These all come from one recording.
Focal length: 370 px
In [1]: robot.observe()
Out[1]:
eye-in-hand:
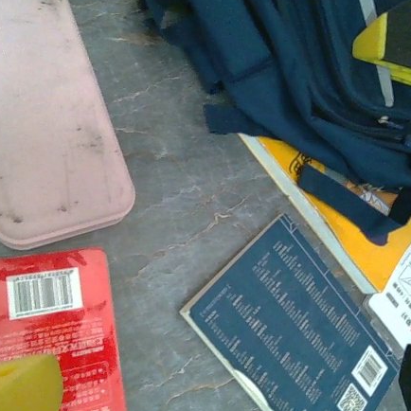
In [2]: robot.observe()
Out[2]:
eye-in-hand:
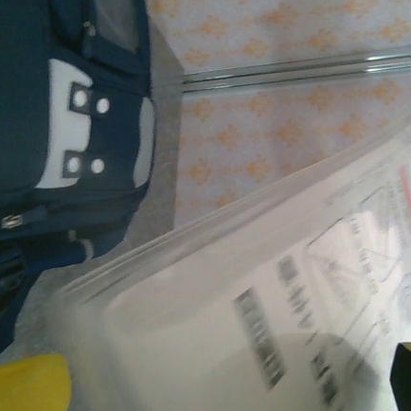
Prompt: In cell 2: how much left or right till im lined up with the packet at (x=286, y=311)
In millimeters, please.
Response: Right: 13 mm

